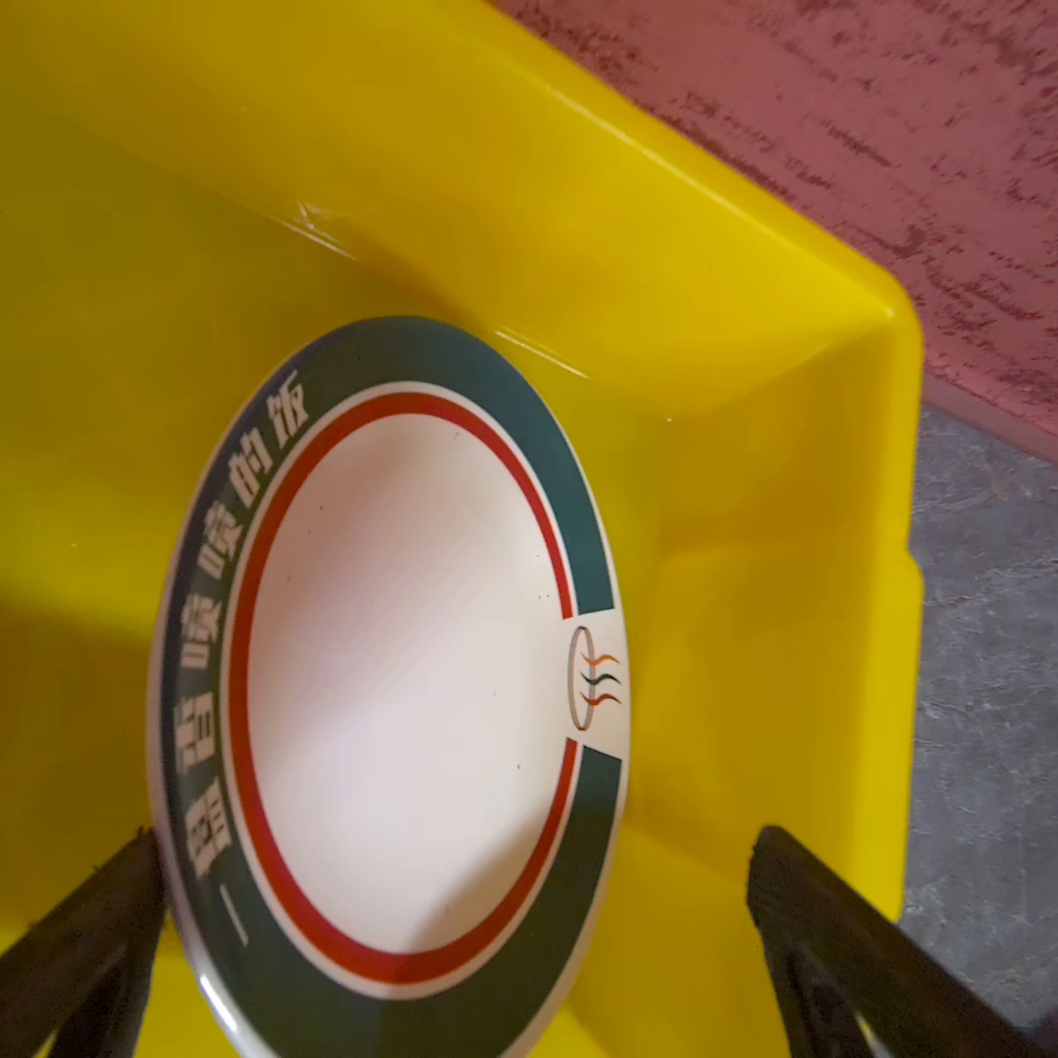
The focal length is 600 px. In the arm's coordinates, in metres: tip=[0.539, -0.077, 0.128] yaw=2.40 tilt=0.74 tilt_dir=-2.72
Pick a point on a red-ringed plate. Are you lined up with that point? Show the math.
Red-ringed plate: at (406, 668)
Where the gripper would land, going straight down: (380, 798)
Gap right in the image ≈ 0.008 m
Gap up in the image ≈ 0.028 m
Image right, in the arm's axes = (cos(yaw), sin(yaw)) = (cos(2.40), sin(2.40)) = (-0.737, 0.675)
Image up, in the arm's axes = (-sin(yaw), cos(yaw)) = (-0.675, -0.737)
Move = gap right × image right + gap up × image up = 0.008 × (-0.737, 0.675) + 0.028 × (-0.675, -0.737) = (-0.025, -0.015) m
Target = tip + move = (0.539, -0.077) + (-0.025, -0.015) = (0.514, -0.092) m
Length of the move = √((-0.025)² + (-0.015)²) = 0.029 m
Lined up (within 0.02 m)? 0.029 ≥ 0.02, so no
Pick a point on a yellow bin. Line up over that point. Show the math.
Yellow bin: at (763, 367)
Where the gripper would land, going straight down: (380, 798)
Gap right in the image ≈ 0.132 m
Gap up in the image ≈ 0.122 m
Image right, in the arm's axes = (cos(yaw), sin(yaw)) = (cos(2.40), sin(2.40)) = (-0.737, 0.675)
Image up, in the arm's axes = (-sin(yaw), cos(yaw)) = (-0.675, -0.737)
Move = gap right × image right + gap up × image up = 0.132 × (-0.737, 0.675) + 0.122 × (-0.675, -0.737) = (-0.180, -0.001) m
Target = tip + move = (0.539, -0.077) + (-0.180, -0.001) = (0.359, -0.078) m
Length of the move = √((-0.180)² + (-0.001)²) = 0.180 m
Lined up before the move (within 0.02 m)? 0.180 ≥ 0.02, so no
